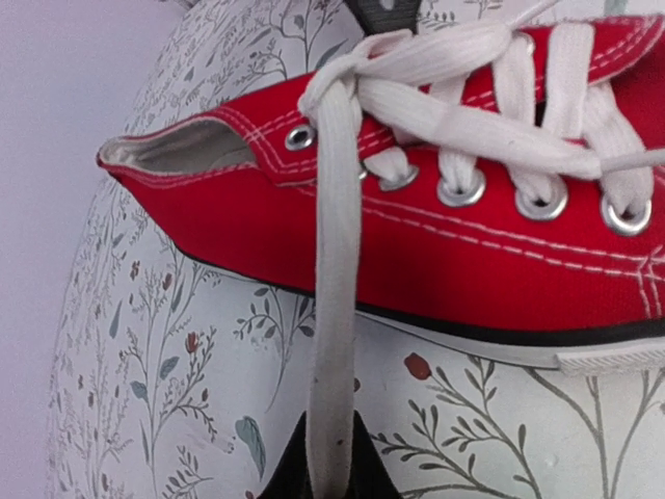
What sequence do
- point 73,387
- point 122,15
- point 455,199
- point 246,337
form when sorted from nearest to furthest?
point 455,199, point 246,337, point 73,387, point 122,15

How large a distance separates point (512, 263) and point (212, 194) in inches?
3.38

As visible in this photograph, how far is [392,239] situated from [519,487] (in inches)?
3.03

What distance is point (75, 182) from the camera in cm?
39.3

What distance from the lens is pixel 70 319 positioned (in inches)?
12.95

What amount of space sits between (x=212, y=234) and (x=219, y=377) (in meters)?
0.075

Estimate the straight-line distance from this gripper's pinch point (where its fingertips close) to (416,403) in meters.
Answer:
0.026

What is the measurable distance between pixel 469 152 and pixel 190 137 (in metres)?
0.110

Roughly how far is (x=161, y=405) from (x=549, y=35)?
0.229 metres

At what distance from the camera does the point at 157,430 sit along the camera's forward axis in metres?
0.167

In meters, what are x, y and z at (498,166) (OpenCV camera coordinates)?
(0.031, -0.014, 0.060)

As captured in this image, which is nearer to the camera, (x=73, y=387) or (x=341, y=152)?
(x=341, y=152)

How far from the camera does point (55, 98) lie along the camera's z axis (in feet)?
1.190

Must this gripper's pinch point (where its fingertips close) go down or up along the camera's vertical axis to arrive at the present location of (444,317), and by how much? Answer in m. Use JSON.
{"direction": "up", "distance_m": 0.036}

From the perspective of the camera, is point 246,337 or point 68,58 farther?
point 68,58

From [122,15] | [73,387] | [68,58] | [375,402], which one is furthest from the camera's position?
[122,15]

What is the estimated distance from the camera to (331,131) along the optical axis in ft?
0.247

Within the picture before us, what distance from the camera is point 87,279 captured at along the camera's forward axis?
1.049ft

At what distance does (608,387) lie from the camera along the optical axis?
0.220 ft

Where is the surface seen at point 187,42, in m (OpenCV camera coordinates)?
(-0.193, -0.275, 0.402)

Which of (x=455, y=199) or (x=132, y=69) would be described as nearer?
(x=455, y=199)

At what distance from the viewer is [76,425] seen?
247 millimetres

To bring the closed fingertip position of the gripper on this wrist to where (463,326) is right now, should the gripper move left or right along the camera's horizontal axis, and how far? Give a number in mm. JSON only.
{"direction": "right", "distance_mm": 28}

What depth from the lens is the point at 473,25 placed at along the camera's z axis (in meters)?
0.062

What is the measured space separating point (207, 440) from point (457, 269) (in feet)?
0.467

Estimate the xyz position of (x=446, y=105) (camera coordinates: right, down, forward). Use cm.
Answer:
(2.4, -2.8, 6.6)

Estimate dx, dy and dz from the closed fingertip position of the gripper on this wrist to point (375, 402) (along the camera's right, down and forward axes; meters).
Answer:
(0.014, -0.001, 0.012)
